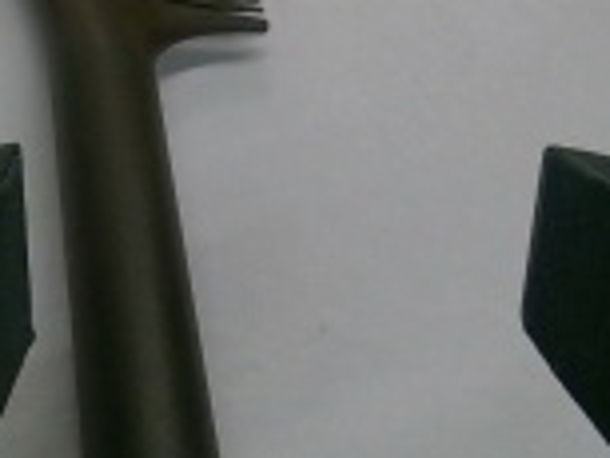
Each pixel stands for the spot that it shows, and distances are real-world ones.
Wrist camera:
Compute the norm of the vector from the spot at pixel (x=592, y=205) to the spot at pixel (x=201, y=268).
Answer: Close to 2.9 inches.
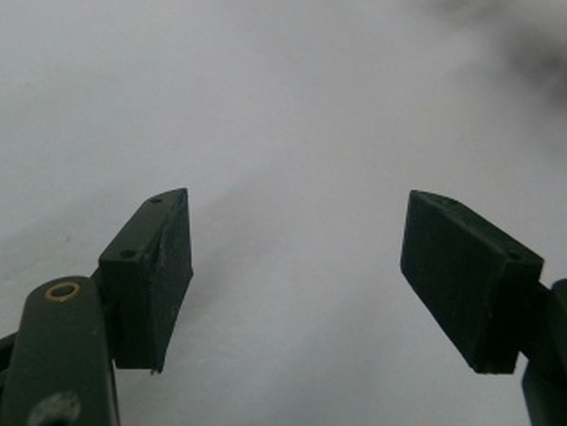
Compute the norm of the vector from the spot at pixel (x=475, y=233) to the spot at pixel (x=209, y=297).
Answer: Close to 3.6 inches.
